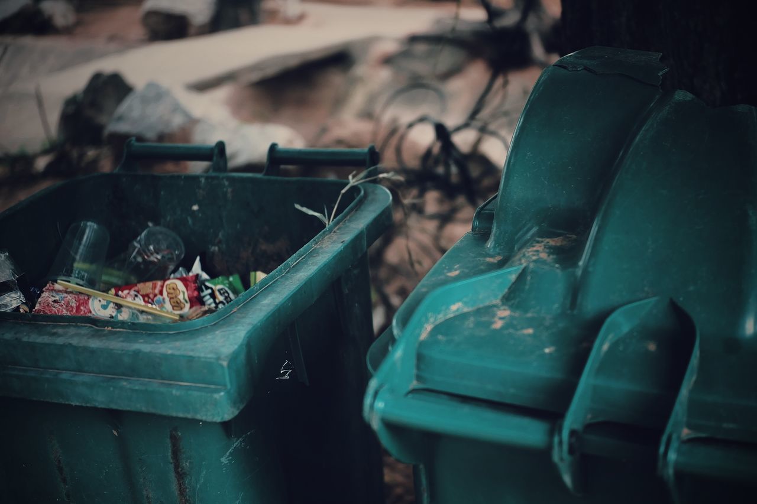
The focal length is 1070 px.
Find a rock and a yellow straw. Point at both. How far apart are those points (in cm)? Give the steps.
Rock: at (245, 142), depth ≈ 296.6 cm
Yellow straw: at (117, 299), depth ≈ 157.9 cm
Gap across the image ≈ 37.7 cm
Depth gap = 296.6 − 157.9 = 138.7 cm
Straight-line distance = √(gap across the image² + depth gap²) = √(37.7² + 138.7²) = 143.7 cm
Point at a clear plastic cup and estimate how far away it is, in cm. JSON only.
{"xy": [145, 258], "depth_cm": 188.4}
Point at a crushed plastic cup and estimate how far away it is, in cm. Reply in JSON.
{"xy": [81, 255], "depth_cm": 181.0}
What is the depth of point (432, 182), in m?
3.06
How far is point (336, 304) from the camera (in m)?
1.62
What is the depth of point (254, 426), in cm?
142.6
